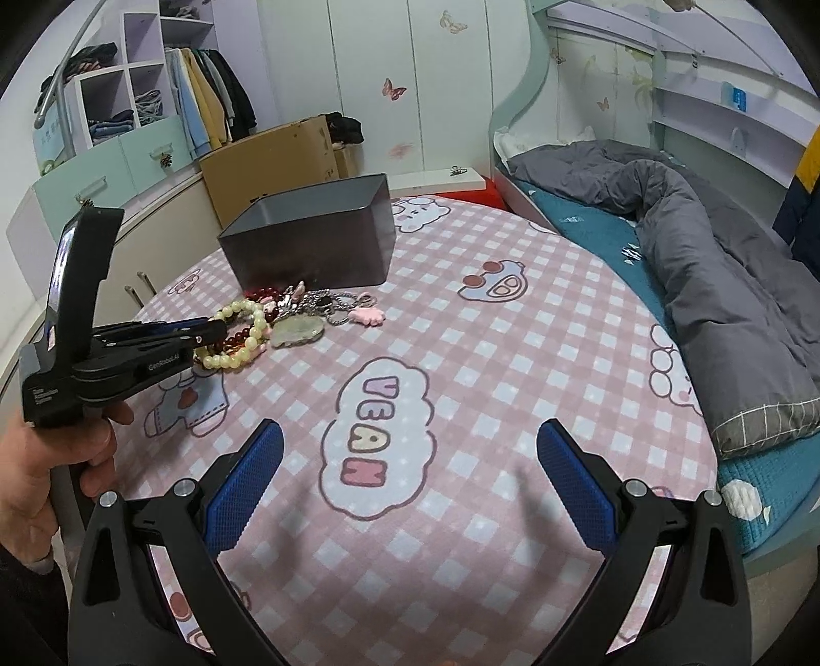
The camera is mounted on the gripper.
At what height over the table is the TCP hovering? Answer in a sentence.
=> The drop is 3.0 cm.
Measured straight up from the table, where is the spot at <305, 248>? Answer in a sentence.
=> Its height is 4.1 cm.
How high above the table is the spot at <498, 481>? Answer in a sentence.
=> It's 0.0 cm up.
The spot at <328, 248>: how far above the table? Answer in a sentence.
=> Its height is 3.9 cm.
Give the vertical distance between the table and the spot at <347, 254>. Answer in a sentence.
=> It's 3.1 cm up.
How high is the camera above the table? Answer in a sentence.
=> It's 14.6 cm up.
